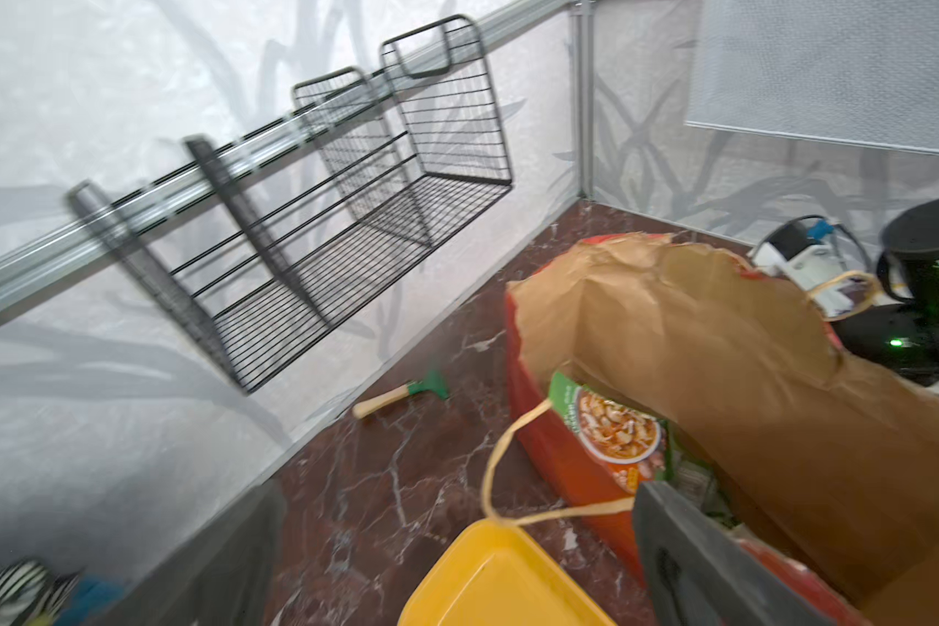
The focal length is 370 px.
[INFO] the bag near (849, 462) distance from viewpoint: 27.4 cm
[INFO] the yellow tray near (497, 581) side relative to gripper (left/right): right
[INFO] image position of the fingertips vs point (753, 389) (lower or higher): lower
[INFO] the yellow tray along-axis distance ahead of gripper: 16.5 cm
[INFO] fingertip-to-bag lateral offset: right by 29.2 cm
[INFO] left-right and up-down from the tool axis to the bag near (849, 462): right by 29.2 cm / down by 14.0 cm
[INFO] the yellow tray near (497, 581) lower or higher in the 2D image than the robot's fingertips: lower
